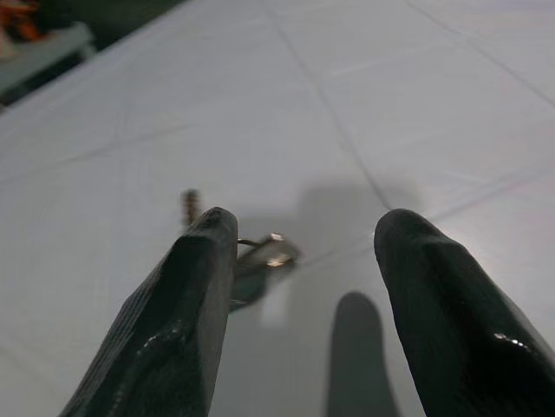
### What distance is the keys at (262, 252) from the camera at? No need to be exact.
Approx. 0.12 m.

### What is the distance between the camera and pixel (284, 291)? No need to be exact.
Approx. 0.12 m.

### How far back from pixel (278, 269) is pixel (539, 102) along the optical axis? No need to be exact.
Approx. 0.05 m.

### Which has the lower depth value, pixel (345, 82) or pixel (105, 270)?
Pixel (105, 270).

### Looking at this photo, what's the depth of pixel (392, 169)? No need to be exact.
Approx. 0.16 m.

